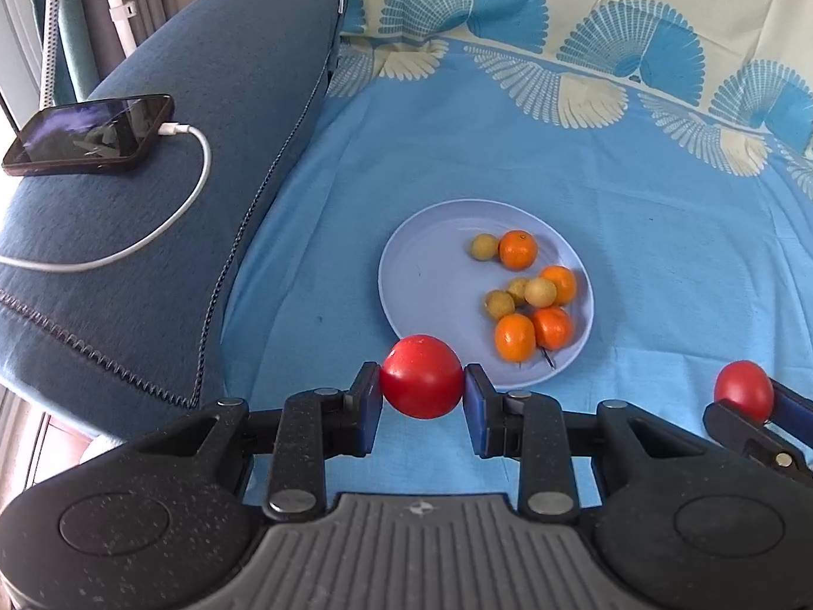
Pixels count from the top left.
If the tomato at [421, 375] is ranked as less distant from the camera than the oranges, is that ranking wrong or correct? Answer: Correct.
If the rule is 'grab the tomato at [421, 375] unless it is closer to the camera than the oranges', should the tomato at [421, 375] be grabbed? Answer: No.
